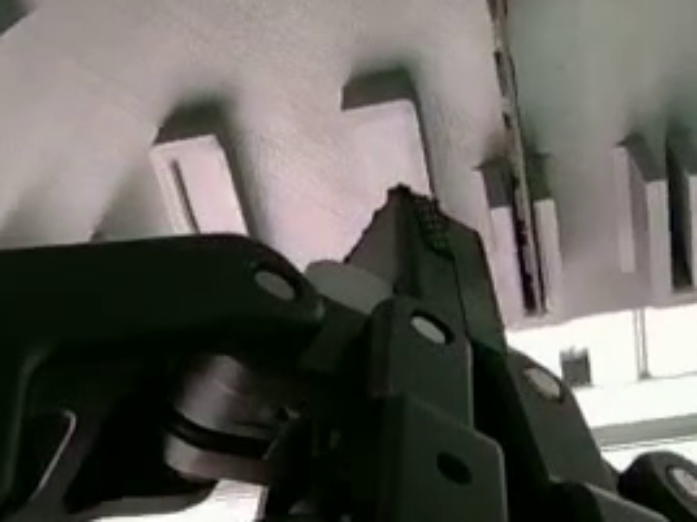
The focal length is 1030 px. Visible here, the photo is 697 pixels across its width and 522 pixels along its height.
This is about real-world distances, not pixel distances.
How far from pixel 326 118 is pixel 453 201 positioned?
0.128 feet

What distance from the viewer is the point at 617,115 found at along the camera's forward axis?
0.829 ft

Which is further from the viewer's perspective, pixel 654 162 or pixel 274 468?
pixel 654 162

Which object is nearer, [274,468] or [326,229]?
[274,468]

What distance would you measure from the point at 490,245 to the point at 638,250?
3.7cm

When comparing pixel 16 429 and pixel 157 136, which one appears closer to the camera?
pixel 16 429

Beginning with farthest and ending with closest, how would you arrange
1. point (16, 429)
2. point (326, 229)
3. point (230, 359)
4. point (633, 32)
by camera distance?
point (326, 229) > point (633, 32) > point (230, 359) > point (16, 429)

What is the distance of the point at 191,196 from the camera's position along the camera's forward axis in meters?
0.257

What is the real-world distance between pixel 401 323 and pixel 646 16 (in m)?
0.149

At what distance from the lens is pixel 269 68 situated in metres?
0.250

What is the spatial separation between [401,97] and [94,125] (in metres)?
0.077

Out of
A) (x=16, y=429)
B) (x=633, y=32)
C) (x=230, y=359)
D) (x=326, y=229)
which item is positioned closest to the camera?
(x=16, y=429)

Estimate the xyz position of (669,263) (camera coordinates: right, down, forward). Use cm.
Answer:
(7.6, 0.1, 24.6)

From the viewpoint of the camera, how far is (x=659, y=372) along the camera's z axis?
0.295 m

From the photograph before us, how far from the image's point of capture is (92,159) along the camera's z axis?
10.37 inches

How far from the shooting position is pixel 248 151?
26.1 centimetres

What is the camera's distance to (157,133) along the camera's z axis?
0.851ft

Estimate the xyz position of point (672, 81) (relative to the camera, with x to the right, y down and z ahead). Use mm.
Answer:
(77, -43, 249)

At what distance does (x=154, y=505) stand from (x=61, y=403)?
0.023 meters

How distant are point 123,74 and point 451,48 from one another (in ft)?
0.259

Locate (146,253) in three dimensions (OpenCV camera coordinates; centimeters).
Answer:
(-2.2, -0.1, 11.2)

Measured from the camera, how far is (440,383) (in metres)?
0.114

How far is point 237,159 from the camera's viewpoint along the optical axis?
261 millimetres
